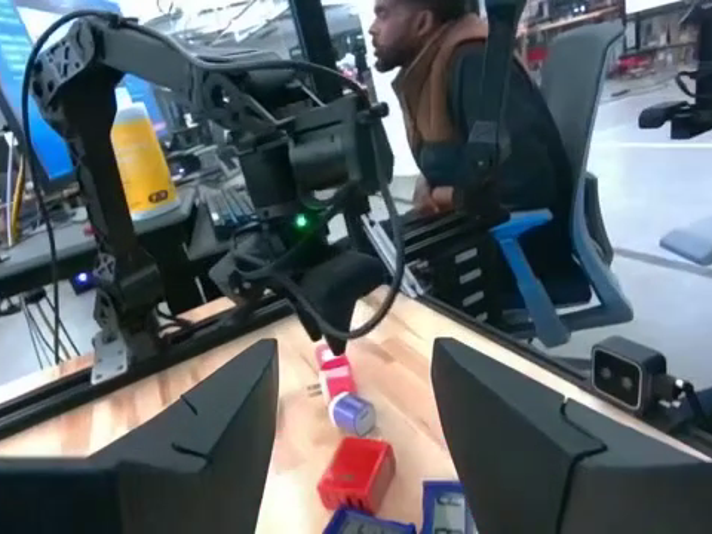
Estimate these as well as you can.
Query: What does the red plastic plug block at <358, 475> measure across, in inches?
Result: 1.9 in
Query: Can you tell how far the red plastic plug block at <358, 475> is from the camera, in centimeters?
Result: 37.7 cm
